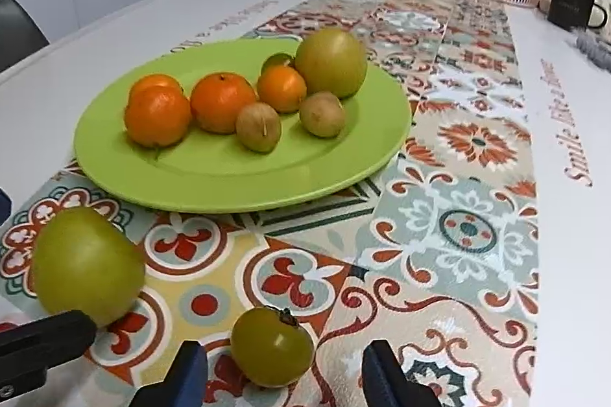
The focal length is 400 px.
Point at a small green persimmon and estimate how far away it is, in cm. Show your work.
Position in the image: (271, 346)
Edge pixels: (239, 316), (300, 377)
Span in the image = √((300 − 239)² + (377 − 316)²) = 86 px
Actual span ≈ 2.9 cm
Depth = focal length × actual span / span in the image = 400 × 2.9 / 86 = 13.5 cm
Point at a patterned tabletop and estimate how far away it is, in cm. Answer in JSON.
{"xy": [461, 225], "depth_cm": 19.3}
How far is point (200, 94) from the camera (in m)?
0.225
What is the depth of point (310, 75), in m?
0.244
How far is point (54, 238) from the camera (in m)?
0.133
